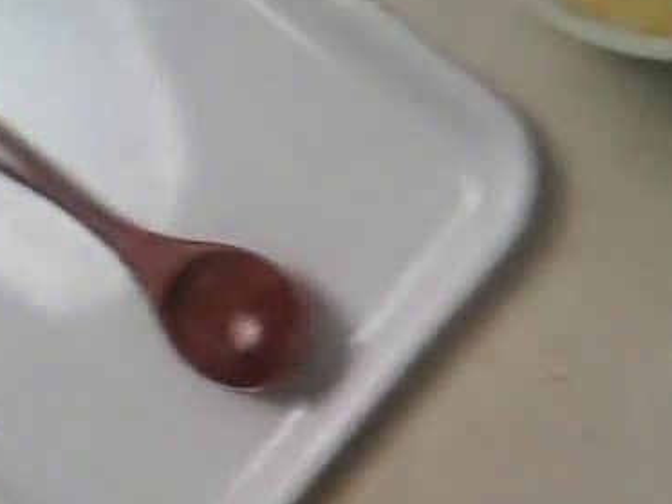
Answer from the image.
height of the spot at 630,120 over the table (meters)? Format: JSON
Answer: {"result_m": 0.000}
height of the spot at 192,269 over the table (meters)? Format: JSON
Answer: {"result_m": 0.019}
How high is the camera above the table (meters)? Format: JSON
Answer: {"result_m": 0.269}
